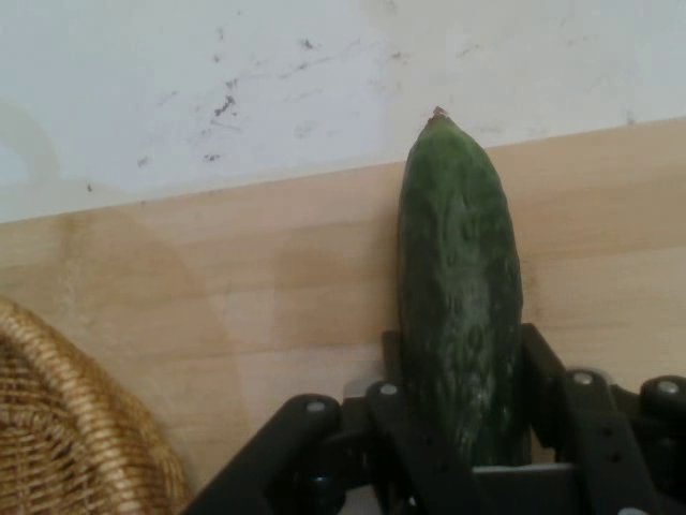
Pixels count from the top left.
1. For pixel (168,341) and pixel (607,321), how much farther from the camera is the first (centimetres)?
Pixel (168,341) is 4.2 centimeters farther back.
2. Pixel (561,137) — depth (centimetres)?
Maybe 24.0 centimeters.
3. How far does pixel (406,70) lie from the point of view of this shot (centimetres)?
I'd estimate 28.2 centimeters.
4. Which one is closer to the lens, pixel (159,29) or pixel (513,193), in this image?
I'd say pixel (513,193).
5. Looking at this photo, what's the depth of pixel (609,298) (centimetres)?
21.9 centimeters.
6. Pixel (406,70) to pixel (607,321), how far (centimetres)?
Just about 13.5 centimeters.
